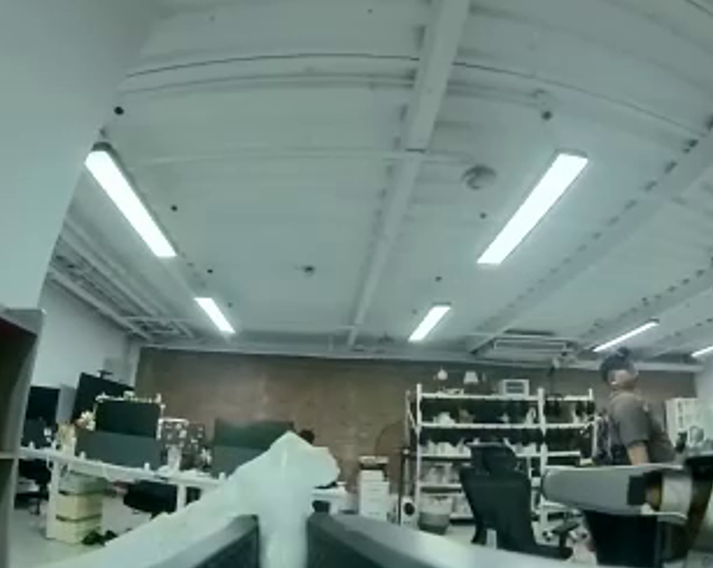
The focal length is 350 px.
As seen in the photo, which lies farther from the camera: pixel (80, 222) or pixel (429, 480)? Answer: I think pixel (429, 480).
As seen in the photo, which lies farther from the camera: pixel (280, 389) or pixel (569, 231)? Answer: I think pixel (280, 389).
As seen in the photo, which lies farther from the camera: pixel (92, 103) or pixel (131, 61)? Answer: I think pixel (131, 61).
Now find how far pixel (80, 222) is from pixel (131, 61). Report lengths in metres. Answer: Somewhere around 2.12 metres.
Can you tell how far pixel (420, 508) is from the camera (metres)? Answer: That's 4.24 metres.
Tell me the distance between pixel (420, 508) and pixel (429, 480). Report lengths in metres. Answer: Just about 0.41 metres.
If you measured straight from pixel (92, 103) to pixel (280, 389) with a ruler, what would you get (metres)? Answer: About 4.40 metres.
